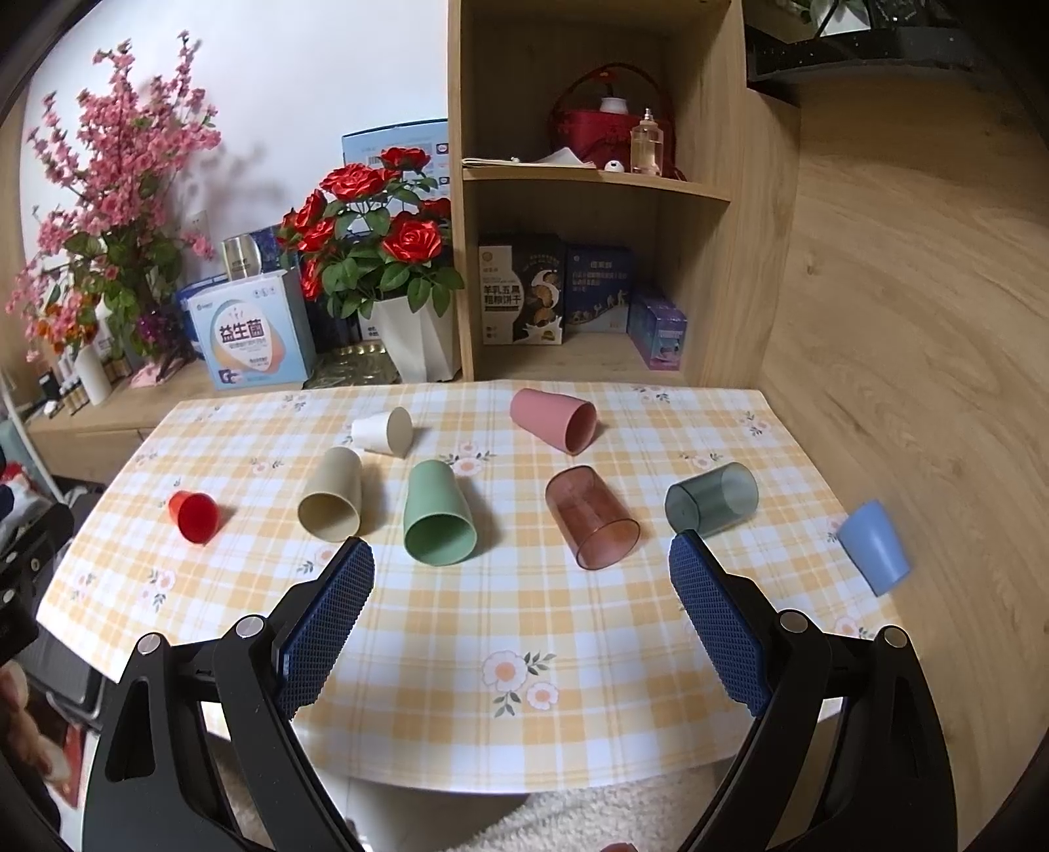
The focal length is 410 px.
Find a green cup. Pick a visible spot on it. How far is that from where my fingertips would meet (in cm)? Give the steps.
Where the fingertips would meet: pixel (521, 547), depth ≈ 12.9 cm
Green cup: pixel (446, 539), depth ≈ 41.4 cm
Ahead = object depth - fingertip depth = 41.4 - 12.9 = 28.5 cm
Right of the fingertips ≈ -7.7 cm
Down from the fingertips ≈ 7.3 cm
Straight-line distance = √(ahead² + right² + down²) = √(28.5² + (-7.7)² + 7.3²) = 30.4 cm
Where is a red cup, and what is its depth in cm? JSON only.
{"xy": [562, 421], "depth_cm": 50.0}
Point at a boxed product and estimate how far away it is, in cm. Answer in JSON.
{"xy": [598, 282], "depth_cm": 84.9}
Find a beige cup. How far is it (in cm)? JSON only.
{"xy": [336, 510], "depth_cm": 44.3}
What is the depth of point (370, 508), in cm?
45.6
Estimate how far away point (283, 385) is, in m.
0.76
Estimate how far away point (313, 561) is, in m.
0.39
